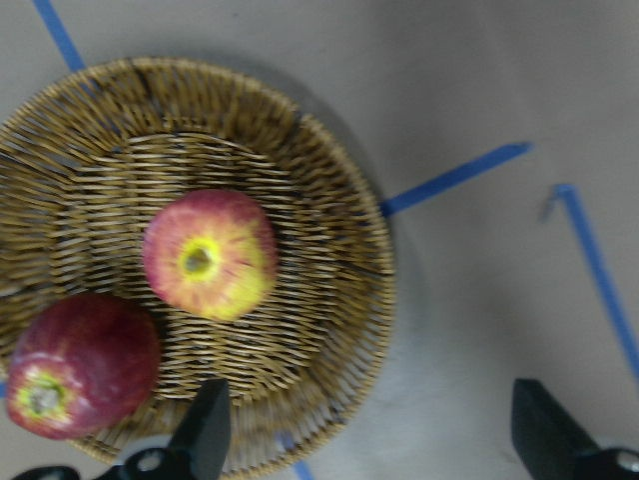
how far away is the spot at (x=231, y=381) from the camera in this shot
325 mm
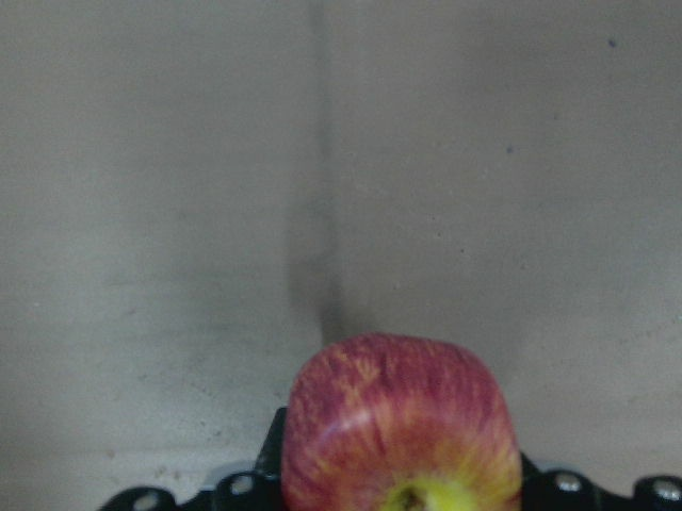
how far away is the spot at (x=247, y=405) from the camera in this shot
176 mm
